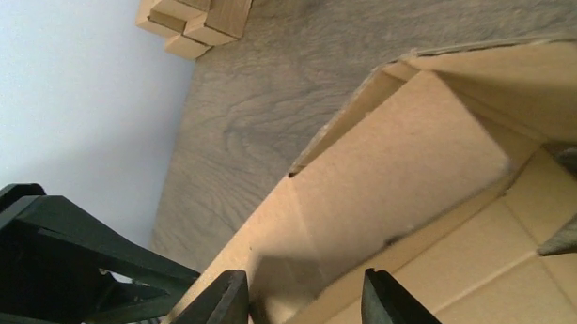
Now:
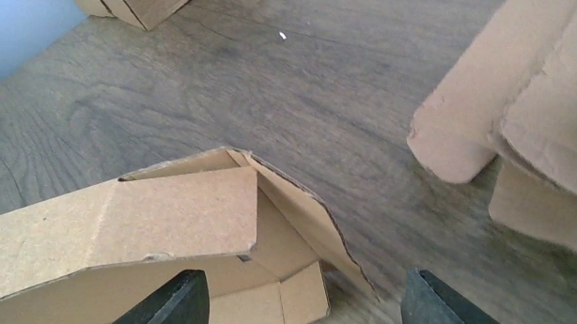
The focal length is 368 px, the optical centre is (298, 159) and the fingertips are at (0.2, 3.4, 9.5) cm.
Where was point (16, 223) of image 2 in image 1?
[230, 262]
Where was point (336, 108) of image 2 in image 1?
out of view
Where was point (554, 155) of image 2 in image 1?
out of view
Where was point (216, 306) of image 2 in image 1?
[442, 250]
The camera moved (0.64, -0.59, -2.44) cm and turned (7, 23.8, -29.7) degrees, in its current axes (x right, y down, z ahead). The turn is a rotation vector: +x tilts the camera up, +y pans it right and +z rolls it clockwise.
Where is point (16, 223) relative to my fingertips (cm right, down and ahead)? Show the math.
Same point in image 1: (230, 262)
Lens distortion: too large to triangulate
Depth ≈ 14.1 cm
Right of the camera ≈ -11.0 cm
Down from the camera ≈ 2.5 cm
Offset = (right, down, depth) - fingertips = (-11.0, 2.5, 14.1) - (0.2, 3.4, 9.5) = (-11.2, -0.9, 4.6) cm
Would the fingertips close on that exact spot? no
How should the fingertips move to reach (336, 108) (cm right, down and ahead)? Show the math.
Same point in image 1: out of view, so can't triangulate
Depth ≈ 28.6 cm
Right of the camera = (x - centre x) × depth / focal length = (336 - 298) × 28.6 / 368 = 3.0 cm
Down from the camera = (y - centre y) × depth / focal length = (108 - 159) × 28.6 / 368 = -4.0 cm
Offset = (right, down, depth) - fingertips = (3.0, -4.0, 28.6) - (0.2, 3.4, 9.5) = (2.8, -7.4, 19.1) cm
Would the fingertips close on that exact spot? no
